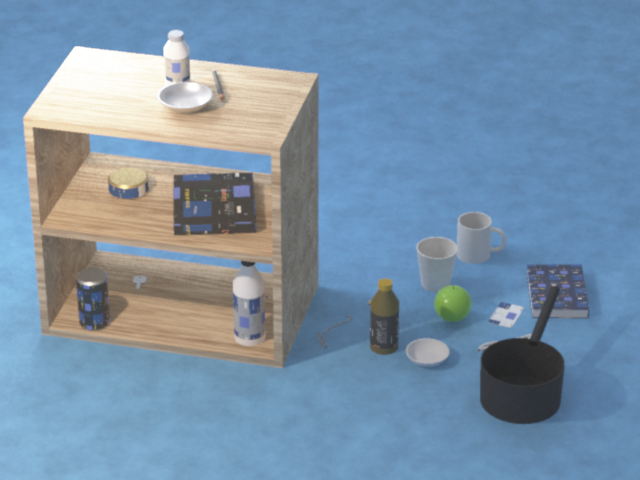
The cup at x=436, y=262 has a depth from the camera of 4.64 meters.
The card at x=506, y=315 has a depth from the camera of 4.61 meters.
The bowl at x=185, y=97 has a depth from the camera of 4.33 meters.
